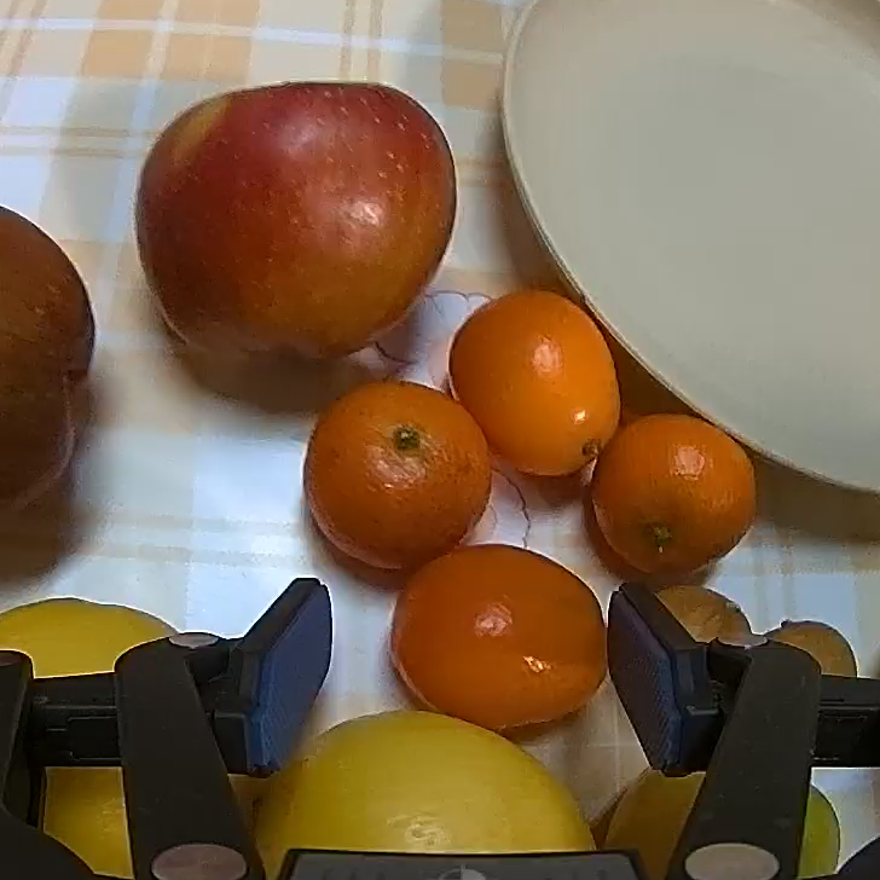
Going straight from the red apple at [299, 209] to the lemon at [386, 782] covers 10.1 centimetres.
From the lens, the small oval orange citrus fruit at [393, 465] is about 16.9 centimetres away.
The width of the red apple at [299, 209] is 6.5 centimetres.
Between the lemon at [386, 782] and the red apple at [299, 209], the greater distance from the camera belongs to the red apple.
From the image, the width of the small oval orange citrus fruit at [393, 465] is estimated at 3.6 centimetres.
